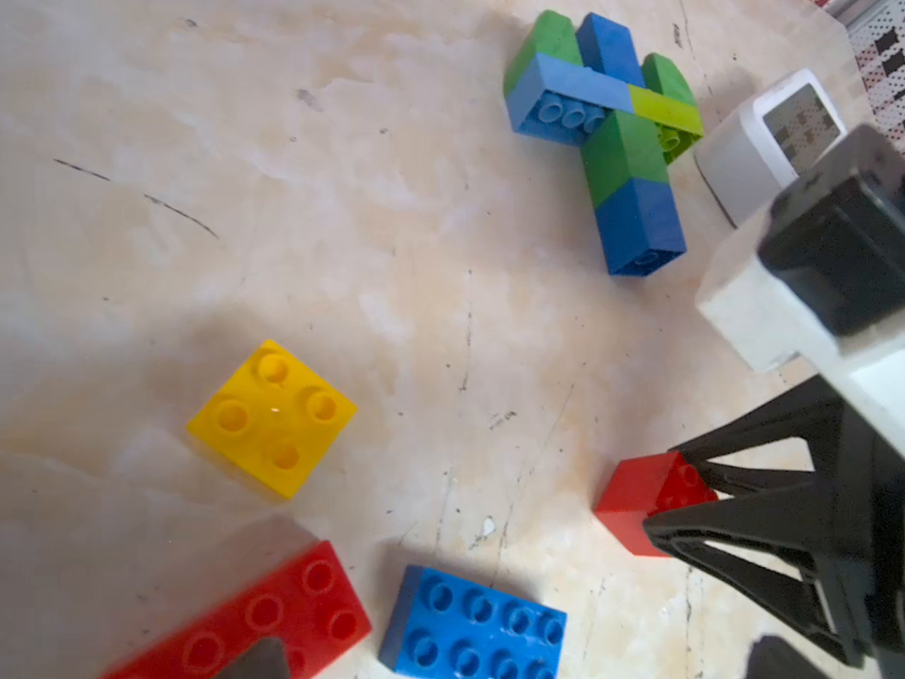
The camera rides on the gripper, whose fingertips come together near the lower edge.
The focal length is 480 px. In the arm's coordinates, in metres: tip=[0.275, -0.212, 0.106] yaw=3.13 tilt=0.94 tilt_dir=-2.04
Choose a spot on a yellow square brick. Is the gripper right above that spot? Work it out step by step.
Yellow square brick: pixel (273, 417)
Where the gripper would land: (391, 628)
Offset right in the image ≈ -0.048 m
Offset up in the image ≈ 0.054 m
Image right, in the arm's axes = (cos(yaw), sin(yaw)) = (cos(3.13), sin(3.13)) = (-1.000, 0.012)
Image up, in the arm's axes = (-sin(yaw), cos(yaw)) = (-0.012, -1.000)
Move = offset right · image right + offset up · image up = -0.048 · (-1.000, 0.012) + 0.054 · (-0.012, -1.000) = (0.047, -0.055) m
Target = tip + move = (0.275, -0.212) + (0.047, -0.055) = (0.322, -0.267) m
Length of the move = √(0.047² + (-0.055)²) = 0.072 m
Lined up (within 0.02 m)? 0.072 ≥ 0.02, so no
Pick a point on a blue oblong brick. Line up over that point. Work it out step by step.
Blue oblong brick: pixel (475, 633)
Where the gripper would land: (391, 628)
Offset right in the image ≈ 0.028 m
Offset up in the image ≈ -0.003 m
Image right, in the arm's axes = (cos(yaw), sin(yaw)) = (cos(3.13), sin(3.13)) = (-1.000, 0.012)
Image up, in the arm's axes = (-sin(yaw), cos(yaw)) = (-0.012, -1.000)
Move = offset right · image right + offset up · image up = 0.028 · (-1.000, 0.012) + (-0.003) · (-0.012, -1.000) = (-0.028, 0.003) m
Target = tip + move = (0.275, -0.212) + (-0.028, 0.003) = (0.247, -0.209) m
Length of the move = √((-0.028)² + 0.003²) = 0.028 m
Already lined up (within 0.02 m)? 0.028 ≥ 0.02, so no
